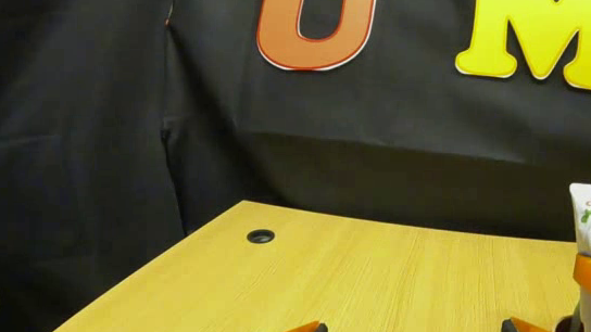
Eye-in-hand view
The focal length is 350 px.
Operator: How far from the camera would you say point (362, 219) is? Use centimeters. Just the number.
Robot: 67.5
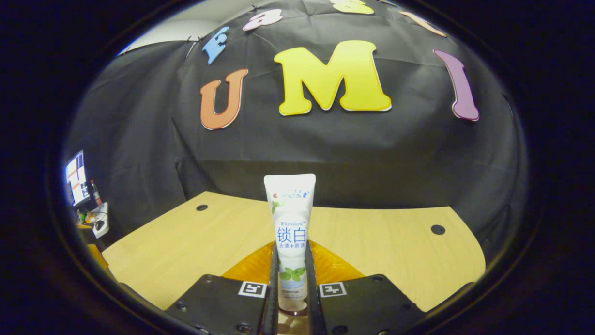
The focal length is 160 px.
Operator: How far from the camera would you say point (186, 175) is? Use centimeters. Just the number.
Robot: 69.7
